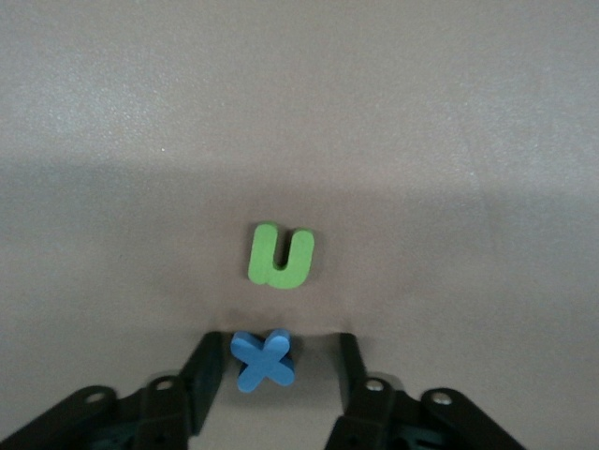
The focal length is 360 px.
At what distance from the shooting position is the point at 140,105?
0.454 ft

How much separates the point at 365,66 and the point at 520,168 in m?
0.072

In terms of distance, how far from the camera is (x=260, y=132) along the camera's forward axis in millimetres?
140

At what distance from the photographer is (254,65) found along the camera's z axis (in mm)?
136

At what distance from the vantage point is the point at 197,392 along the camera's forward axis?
124 mm

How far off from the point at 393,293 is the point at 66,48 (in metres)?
0.158

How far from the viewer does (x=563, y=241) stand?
0.145m

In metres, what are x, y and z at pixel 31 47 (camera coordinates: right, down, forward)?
(-0.102, -0.068, 0.135)

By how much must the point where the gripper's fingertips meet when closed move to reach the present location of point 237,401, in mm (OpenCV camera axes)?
(-18, 13, -6)

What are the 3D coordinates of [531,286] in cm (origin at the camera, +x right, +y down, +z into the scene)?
(9.4, 2.4, 14.9)

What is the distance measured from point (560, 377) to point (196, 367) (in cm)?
15.2

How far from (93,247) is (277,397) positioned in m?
0.100

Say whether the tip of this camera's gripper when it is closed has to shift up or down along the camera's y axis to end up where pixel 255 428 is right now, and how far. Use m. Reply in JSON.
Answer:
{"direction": "down", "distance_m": 0.027}

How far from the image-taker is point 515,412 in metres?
0.158

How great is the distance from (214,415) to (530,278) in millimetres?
147

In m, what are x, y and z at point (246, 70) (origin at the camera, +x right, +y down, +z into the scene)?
(-0.021, -0.059, 0.136)

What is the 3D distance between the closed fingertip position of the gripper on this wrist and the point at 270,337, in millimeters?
25

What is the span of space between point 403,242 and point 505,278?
0.149 ft

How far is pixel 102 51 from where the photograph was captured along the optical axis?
5.33 inches

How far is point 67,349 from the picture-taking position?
155mm

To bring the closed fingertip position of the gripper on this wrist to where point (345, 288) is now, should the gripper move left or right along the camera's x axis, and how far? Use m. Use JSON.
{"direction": "right", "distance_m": 0.028}

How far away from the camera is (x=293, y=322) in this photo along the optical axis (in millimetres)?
152
